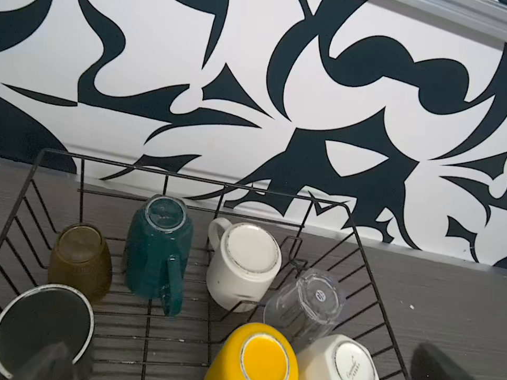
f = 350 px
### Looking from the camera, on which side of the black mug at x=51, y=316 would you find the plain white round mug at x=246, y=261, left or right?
right

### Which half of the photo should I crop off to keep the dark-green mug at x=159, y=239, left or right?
right

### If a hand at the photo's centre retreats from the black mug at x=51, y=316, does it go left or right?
right

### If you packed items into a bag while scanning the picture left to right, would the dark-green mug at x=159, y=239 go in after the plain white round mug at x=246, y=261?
no

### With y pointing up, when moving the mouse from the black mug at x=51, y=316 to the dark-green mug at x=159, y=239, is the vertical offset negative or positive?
positive

